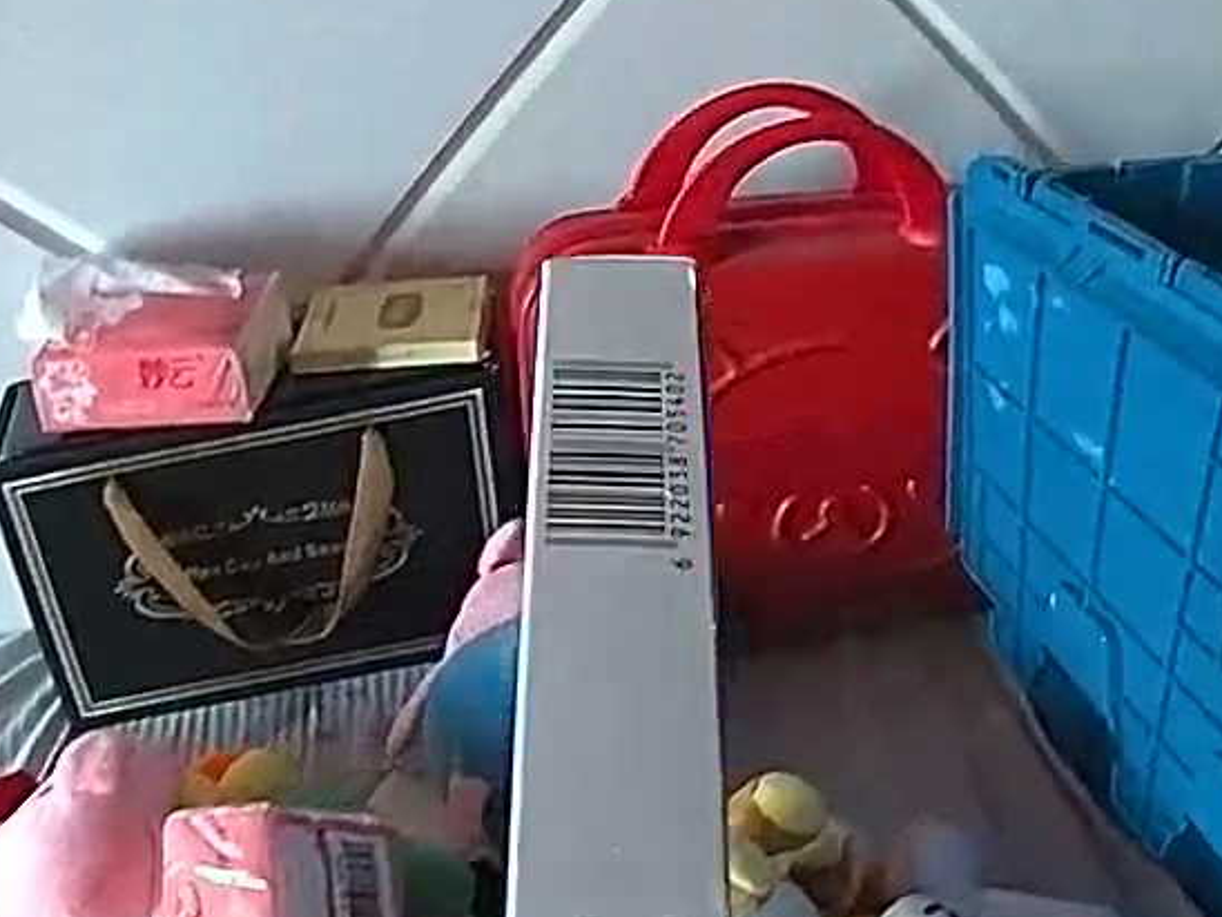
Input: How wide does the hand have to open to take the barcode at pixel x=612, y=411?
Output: I'd put it at 14 millimetres.
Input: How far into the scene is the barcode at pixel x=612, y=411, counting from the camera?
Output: The camera is 138 millimetres from the barcode at pixel x=612, y=411.
